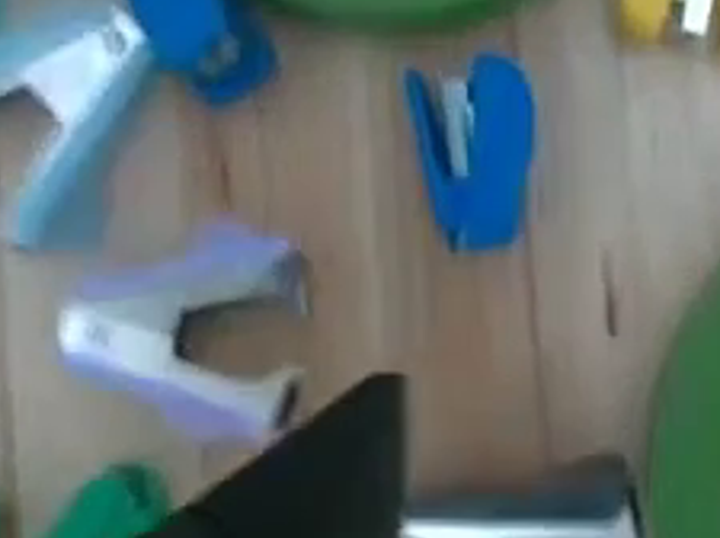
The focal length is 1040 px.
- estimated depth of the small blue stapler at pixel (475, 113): 21.0 centimetres.
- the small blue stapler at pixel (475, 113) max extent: 3.5 centimetres.
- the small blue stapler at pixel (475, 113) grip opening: 2.3 centimetres.
